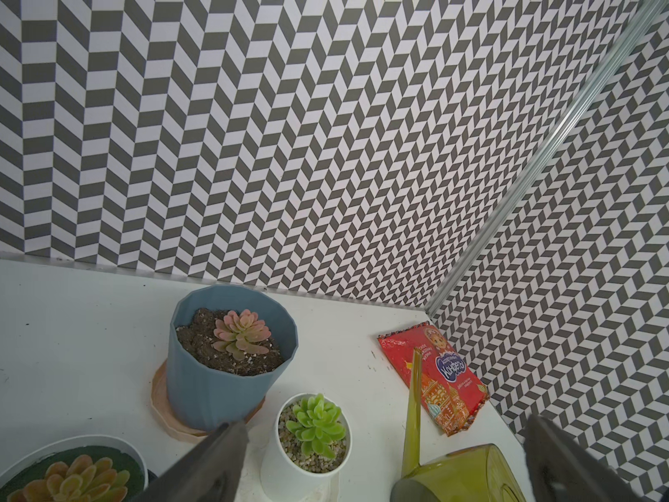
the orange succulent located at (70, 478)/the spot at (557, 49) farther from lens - the spot at (557, 49)
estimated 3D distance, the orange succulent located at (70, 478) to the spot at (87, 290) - 29.4 centimeters
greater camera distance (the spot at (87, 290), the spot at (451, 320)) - the spot at (451, 320)
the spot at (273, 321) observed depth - 40.5 centimeters
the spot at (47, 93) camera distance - 38.5 centimeters
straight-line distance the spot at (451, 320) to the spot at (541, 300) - 28.3 centimeters
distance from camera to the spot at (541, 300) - 67.1 centimeters
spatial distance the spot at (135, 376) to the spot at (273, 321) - 18.1 centimeters
